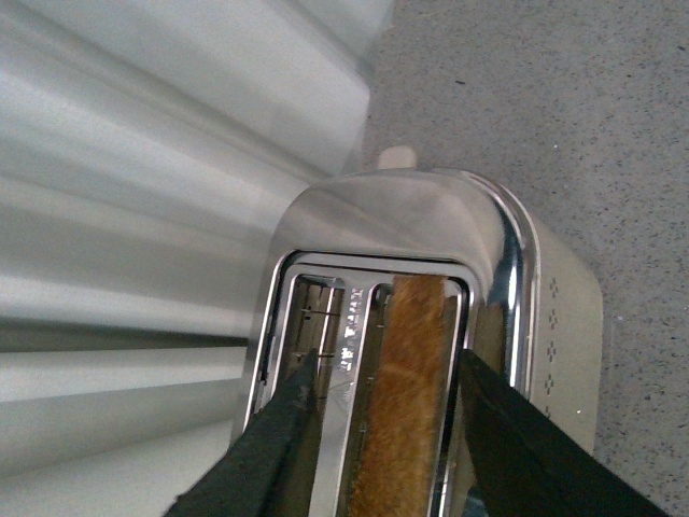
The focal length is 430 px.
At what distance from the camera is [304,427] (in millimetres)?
73

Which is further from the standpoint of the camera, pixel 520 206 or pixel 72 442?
pixel 72 442

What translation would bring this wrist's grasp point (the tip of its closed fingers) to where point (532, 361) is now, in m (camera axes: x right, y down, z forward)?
(0.065, 0.015, 0.065)

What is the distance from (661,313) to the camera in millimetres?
277

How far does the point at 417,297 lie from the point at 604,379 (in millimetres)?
189

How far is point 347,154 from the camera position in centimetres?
51.7

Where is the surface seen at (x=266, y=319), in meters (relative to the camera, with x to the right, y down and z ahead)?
(-0.046, 0.033, 0.251)

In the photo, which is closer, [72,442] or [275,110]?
[72,442]

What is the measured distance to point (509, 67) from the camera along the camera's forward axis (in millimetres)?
377

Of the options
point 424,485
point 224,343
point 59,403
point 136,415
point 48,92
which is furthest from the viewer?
point 224,343

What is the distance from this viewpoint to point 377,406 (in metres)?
0.196

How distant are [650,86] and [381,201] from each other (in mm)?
242

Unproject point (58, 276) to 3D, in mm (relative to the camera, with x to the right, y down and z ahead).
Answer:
(-183, 8, 272)

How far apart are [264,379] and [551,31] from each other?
0.360 metres

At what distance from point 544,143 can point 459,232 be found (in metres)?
0.217

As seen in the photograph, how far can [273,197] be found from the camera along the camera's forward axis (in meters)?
0.400

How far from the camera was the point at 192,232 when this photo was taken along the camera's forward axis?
368 mm

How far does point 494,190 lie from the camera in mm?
177

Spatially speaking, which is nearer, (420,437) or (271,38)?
(420,437)

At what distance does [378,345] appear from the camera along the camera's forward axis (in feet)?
0.676

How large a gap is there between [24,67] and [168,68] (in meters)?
0.128

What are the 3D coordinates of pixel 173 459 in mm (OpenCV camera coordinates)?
(-131, 150, 325)

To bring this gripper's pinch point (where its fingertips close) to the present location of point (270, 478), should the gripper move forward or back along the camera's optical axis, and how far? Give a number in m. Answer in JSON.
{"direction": "back", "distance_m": 0.039}

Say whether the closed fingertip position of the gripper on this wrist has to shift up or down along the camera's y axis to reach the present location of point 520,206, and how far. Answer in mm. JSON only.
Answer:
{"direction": "up", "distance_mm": 46}

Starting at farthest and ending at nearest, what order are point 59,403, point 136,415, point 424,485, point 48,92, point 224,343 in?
point 224,343 > point 136,415 > point 59,403 > point 48,92 > point 424,485

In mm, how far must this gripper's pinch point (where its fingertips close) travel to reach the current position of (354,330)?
108

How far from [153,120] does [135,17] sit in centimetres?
8.9
